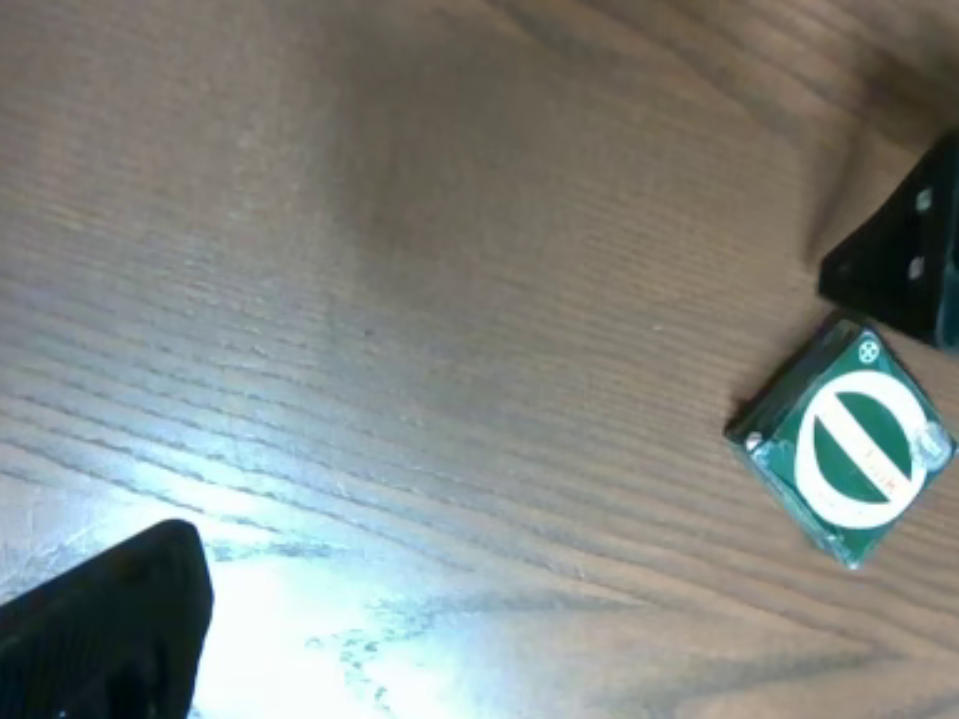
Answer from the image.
Measure the gap from the fingertips to the green square packet. A rough figure will do.
Looks like 22 centimetres.
